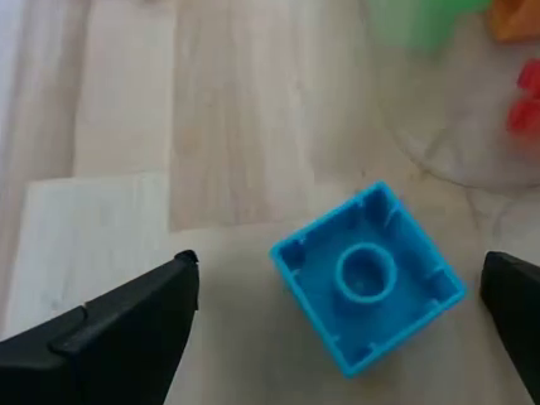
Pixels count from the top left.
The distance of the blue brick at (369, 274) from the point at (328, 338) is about 2cm.
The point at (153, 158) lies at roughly 13cm from the camera.
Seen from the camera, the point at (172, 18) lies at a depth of 15cm.
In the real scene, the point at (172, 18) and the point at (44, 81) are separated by 5cm, point to point.
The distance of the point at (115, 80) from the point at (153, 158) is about 3cm.
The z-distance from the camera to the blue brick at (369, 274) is 10cm.
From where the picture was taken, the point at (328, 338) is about 9cm away.
